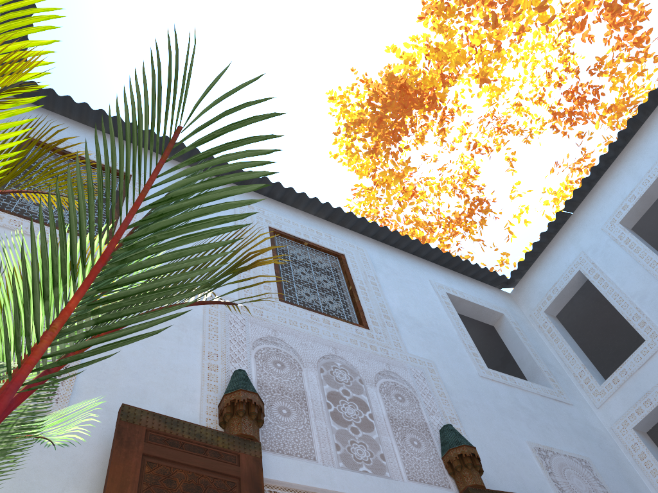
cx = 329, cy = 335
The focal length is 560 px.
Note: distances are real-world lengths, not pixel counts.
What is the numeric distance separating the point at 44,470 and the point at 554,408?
3.37 metres

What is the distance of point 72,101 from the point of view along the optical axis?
153 inches

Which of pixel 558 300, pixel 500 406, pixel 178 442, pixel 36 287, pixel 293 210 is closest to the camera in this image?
pixel 36 287

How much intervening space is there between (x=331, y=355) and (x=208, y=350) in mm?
762

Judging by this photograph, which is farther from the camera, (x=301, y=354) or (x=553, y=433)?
(x=553, y=433)

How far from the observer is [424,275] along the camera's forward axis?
16.0ft

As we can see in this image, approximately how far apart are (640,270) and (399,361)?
2.20 m

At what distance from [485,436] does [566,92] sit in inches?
345

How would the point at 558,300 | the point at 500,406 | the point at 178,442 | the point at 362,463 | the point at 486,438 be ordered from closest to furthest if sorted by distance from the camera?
the point at 178,442 < the point at 362,463 < the point at 486,438 < the point at 500,406 < the point at 558,300

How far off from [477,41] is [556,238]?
422 cm

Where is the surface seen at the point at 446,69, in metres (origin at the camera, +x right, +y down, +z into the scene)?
(1.79, -4.06, 8.57)

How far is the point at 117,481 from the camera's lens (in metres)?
1.82

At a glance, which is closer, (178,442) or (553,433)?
(178,442)

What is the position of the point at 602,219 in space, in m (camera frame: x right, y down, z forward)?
(2.32, -0.99, 4.78)

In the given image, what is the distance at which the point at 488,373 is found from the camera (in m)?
3.97

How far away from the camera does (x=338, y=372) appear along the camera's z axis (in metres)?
3.10

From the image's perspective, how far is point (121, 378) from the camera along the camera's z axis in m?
2.34

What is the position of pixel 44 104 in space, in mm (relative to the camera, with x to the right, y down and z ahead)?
(-1992, -1615, 3942)

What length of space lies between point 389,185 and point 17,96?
21.2 feet

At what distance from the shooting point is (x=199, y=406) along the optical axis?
243 cm

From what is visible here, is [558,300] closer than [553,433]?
No

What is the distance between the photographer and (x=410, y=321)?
4038mm

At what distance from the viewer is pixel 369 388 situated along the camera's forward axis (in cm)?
312
